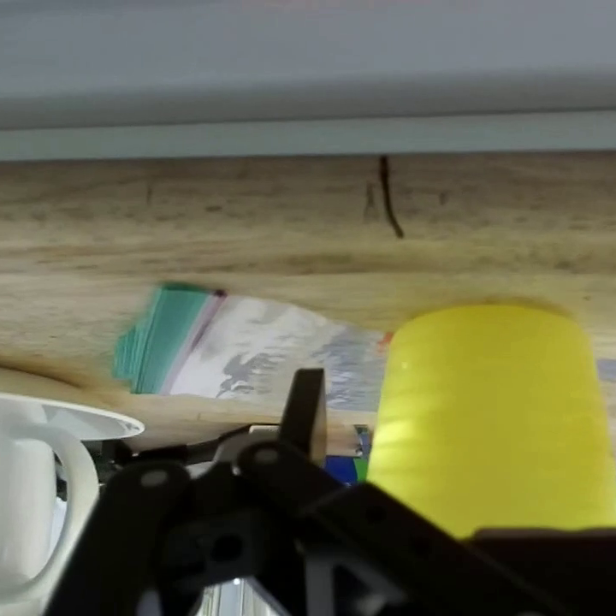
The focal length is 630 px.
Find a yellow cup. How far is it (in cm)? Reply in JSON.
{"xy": [494, 452], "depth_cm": 14.8}
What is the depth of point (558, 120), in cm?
15.6
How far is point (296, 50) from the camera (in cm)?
16.0
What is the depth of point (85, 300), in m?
0.176
